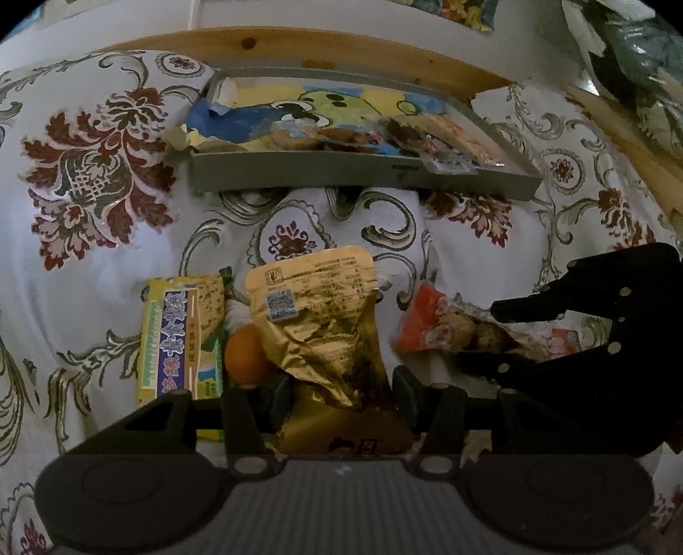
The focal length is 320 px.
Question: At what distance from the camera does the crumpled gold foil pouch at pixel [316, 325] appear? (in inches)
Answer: 5.6 inches

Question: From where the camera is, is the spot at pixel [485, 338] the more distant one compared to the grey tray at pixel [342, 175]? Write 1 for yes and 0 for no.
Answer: 0

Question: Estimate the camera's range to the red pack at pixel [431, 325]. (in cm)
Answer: 20.2 centimetres

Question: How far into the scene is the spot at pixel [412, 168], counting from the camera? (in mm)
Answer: 245 millimetres

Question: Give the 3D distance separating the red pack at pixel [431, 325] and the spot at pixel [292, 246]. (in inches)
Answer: 4.4 inches

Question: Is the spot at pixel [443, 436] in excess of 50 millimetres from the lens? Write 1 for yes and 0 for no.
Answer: 1

